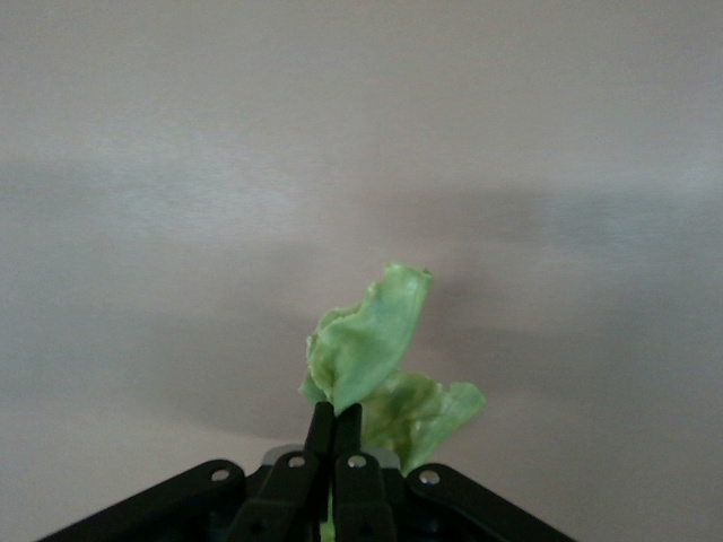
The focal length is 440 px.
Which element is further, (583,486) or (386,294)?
(583,486)

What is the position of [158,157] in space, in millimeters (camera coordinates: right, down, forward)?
(-119, -68, 250)

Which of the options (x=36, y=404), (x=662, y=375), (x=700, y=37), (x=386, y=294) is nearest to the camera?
(x=386, y=294)

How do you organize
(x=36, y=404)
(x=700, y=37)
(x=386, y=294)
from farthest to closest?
(x=36, y=404), (x=700, y=37), (x=386, y=294)

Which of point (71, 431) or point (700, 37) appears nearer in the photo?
point (700, 37)

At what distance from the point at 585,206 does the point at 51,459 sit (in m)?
0.366

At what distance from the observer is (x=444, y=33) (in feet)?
0.765

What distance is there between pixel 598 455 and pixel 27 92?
1.307 feet

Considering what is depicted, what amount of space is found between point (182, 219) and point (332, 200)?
0.292ft

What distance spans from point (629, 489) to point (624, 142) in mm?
208

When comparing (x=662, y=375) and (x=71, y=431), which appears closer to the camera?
(x=662, y=375)

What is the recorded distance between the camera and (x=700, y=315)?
9.82 inches

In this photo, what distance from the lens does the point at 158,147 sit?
24.9 centimetres

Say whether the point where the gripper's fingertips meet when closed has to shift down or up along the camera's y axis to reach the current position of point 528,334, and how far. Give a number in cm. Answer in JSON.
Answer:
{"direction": "up", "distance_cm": 2.8}

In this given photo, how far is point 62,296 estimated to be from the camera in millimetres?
266

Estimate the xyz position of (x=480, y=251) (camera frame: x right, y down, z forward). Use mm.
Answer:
(66, -14, 250)

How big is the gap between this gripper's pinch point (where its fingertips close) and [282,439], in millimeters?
122

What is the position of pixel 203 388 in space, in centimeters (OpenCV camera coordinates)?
(-10.0, 7.0, 27.0)

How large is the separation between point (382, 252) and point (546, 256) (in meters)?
0.093

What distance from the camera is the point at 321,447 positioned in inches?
5.04

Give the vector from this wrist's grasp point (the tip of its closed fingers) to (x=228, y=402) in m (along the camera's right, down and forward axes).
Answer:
(-0.074, 0.016, 0.106)

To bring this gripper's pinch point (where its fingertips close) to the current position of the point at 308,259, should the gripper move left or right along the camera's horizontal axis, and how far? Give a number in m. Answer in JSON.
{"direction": "left", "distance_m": 0.022}

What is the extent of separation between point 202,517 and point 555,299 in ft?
0.706

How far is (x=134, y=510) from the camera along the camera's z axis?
9.6cm

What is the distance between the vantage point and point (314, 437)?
0.440 ft

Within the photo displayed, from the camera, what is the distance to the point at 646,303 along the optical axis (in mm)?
250

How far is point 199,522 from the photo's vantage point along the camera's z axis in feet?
0.340
